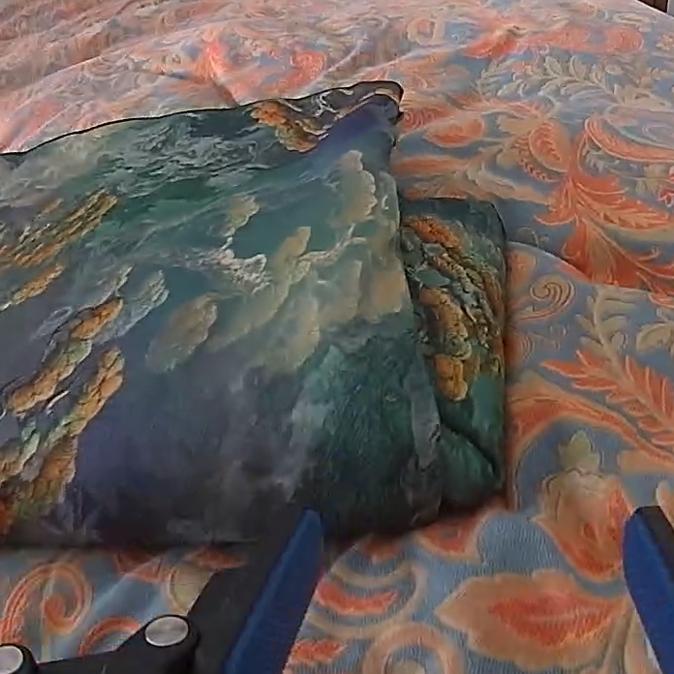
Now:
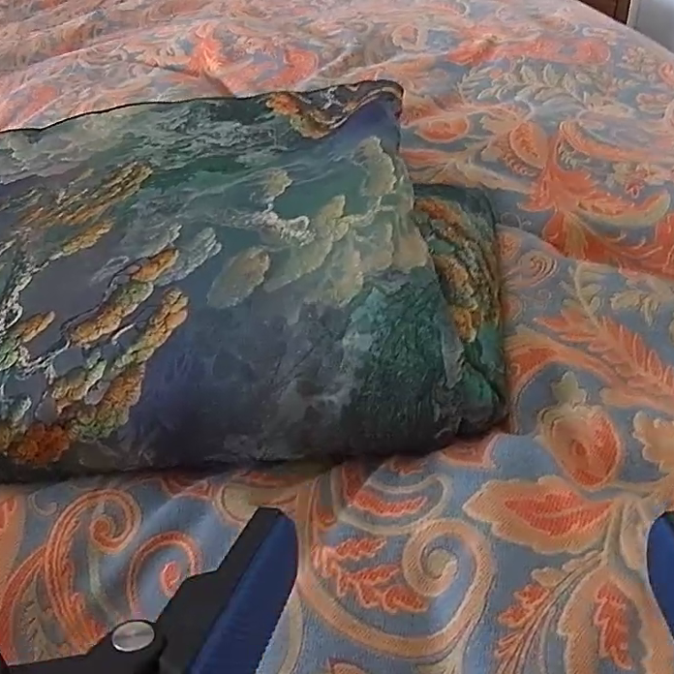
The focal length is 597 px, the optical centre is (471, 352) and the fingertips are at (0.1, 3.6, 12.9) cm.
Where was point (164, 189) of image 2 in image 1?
[123, 222]
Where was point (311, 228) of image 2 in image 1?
[268, 269]
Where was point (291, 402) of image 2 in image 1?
[236, 485]
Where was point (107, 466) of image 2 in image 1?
[55, 541]
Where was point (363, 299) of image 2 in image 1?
[318, 361]
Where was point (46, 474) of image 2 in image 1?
[1, 545]
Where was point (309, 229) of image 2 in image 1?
[265, 270]
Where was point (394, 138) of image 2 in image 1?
[383, 150]
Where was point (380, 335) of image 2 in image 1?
[337, 405]
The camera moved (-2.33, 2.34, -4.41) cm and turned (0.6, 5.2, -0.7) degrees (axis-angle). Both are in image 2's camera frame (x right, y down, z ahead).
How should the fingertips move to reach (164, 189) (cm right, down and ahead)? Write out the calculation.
Same point in image 1: (123, 222)
Lens distortion: too large to triangulate
Depth by eye ≈ 26.0 cm
Right of the camera ≈ -15.2 cm
Down from the camera ≈ -8.1 cm
From the fingertips = (right, down, depth) − fingertips = (-15.2, -8.1, 26.0) − (0.1, 3.6, 12.9) = (-15.3, -11.7, 13.1) cm
If I closed now, would that point be between the fingertips? no
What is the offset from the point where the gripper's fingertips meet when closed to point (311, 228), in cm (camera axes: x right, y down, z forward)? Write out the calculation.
Same point in image 1: (268, 269)
Lens distortion: small
With the camera's turn undone = (268, 269) rotated by (-0.6, -5.2, 0.7) degrees = (207, 270)
Parallax in x = 207 − 311 = -104 px
Pixels from centre = 207 − 471 = -264 px
Depth = (focal length × move right − pixels from centre × move ahead) ÷ parallax = (597 × (-2.33) − (-264) × (-4.41)) ÷ (-104) = (-1391.01 − 1164.24) ÷ (-104) = -2555.25 ÷ (-104) = 24.6 cm
Right of the camera ≈ -6.8 cm
Down from the camera ≈ -5.3 cm
From the fingertips = (right, down, depth) − fingertips = (-6.8, -5.3, 24.6) − (0.1, 3.6, 12.9) = (-6.9, -8.9, 11.7) cm
If I closed now, would that point be between the fingertips? no
